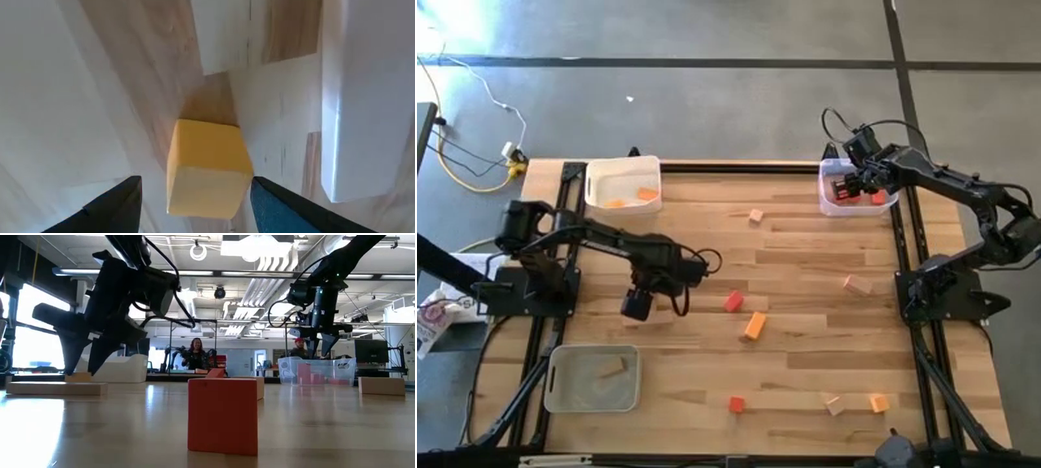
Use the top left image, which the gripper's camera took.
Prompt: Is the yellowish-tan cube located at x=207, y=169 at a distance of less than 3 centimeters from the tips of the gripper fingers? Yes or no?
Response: Yes

